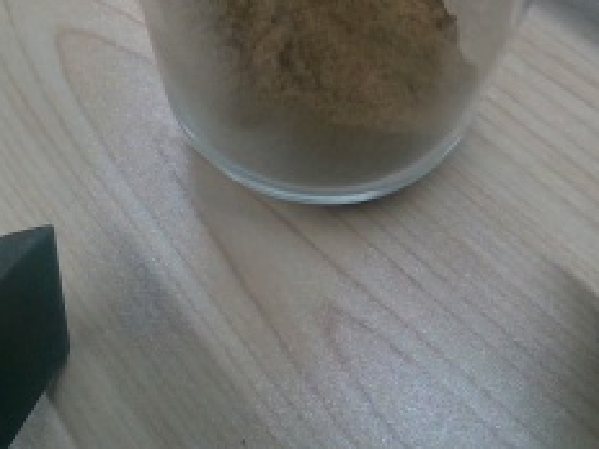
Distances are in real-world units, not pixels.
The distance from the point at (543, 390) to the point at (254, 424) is 37 mm.
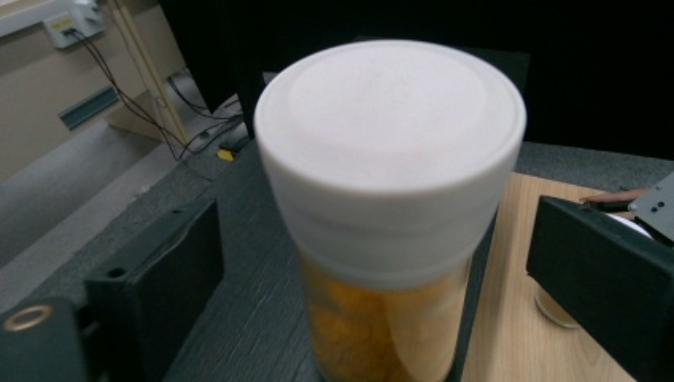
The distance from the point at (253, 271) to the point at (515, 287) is 310 mm.
